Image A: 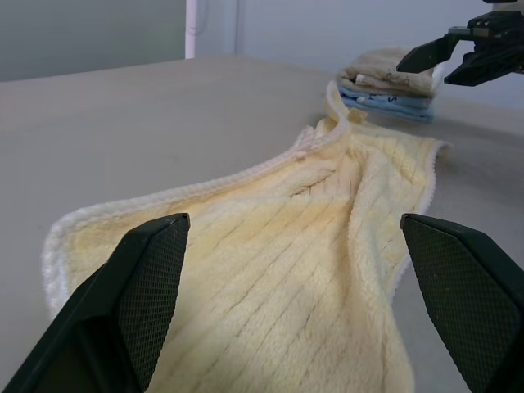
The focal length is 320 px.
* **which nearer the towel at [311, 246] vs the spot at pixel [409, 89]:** The towel at [311, 246]
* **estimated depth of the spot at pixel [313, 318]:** 6 inches
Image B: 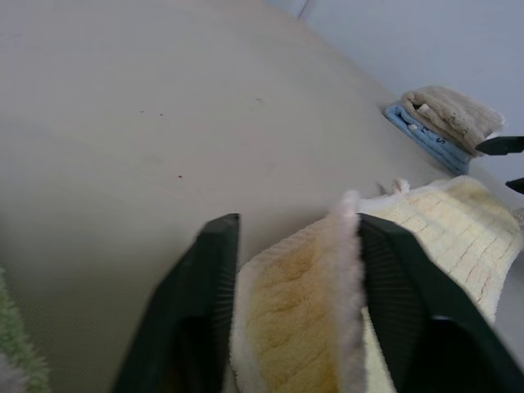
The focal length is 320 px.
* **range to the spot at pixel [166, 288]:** 3 inches
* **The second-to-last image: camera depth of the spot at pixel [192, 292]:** 7 inches
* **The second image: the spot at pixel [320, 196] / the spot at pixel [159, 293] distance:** 7 inches
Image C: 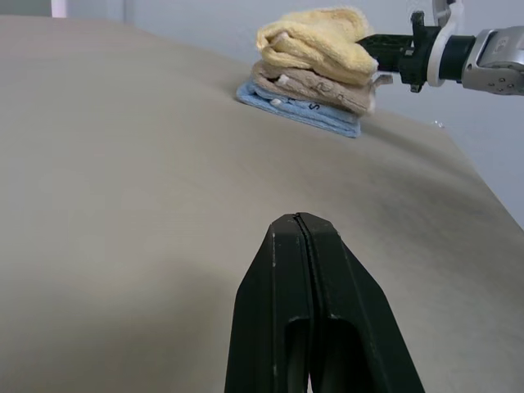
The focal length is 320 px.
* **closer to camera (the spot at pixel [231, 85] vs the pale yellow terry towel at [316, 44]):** The pale yellow terry towel at [316, 44]
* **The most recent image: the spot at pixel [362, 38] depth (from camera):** 15 inches
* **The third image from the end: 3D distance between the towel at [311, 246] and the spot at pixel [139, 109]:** 12 inches
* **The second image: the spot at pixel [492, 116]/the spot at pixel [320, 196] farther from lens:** The spot at pixel [492, 116]
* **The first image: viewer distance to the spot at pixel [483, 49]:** 12 inches
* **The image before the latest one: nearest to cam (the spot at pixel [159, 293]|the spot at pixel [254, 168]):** The spot at pixel [159, 293]
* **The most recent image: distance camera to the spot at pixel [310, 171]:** 11 inches
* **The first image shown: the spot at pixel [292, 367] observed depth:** 6 inches
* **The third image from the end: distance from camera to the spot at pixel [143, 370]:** 3 inches
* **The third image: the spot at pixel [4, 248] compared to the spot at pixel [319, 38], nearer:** The spot at pixel [4, 248]
